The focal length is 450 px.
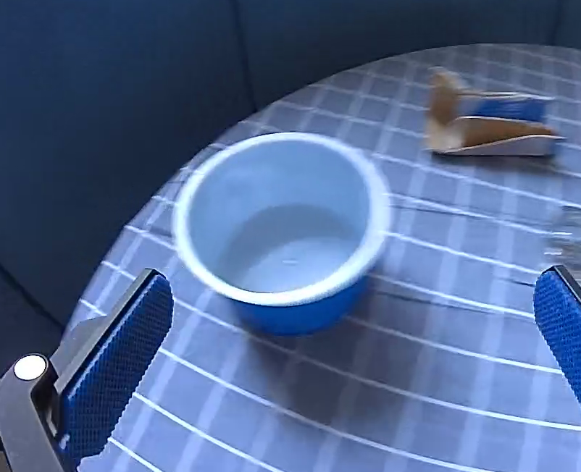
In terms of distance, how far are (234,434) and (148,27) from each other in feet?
1.014

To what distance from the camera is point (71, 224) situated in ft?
1.541

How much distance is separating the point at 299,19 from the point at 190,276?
25.3 centimetres

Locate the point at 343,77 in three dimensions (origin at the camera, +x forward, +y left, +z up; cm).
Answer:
(31.0, -3.7, 11.5)

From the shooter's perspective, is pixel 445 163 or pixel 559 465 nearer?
pixel 559 465

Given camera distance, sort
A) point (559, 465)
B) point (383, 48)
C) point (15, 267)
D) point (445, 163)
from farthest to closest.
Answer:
point (15, 267)
point (383, 48)
point (445, 163)
point (559, 465)

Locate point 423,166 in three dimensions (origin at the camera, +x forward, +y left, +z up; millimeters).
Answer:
(251, -78, 40)

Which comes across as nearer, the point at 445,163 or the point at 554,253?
the point at 554,253

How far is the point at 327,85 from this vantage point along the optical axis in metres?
0.307

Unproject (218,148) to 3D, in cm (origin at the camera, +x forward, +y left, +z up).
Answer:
(28.2, 4.7, 5.5)

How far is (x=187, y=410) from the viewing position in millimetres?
187

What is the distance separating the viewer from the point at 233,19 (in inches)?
13.57

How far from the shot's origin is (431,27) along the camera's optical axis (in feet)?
1.294

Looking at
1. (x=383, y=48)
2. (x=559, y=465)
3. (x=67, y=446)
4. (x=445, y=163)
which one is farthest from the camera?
(x=383, y=48)

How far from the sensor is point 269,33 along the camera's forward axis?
0.363m

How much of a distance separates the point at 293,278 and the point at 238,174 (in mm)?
56

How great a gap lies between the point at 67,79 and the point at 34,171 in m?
0.114

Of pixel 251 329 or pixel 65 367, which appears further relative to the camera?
pixel 251 329

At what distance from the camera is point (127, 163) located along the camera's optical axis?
0.429m

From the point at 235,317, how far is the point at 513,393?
13.1 centimetres

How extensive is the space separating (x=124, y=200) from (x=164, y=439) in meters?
0.335

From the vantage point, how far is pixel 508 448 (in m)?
0.156

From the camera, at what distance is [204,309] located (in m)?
0.216
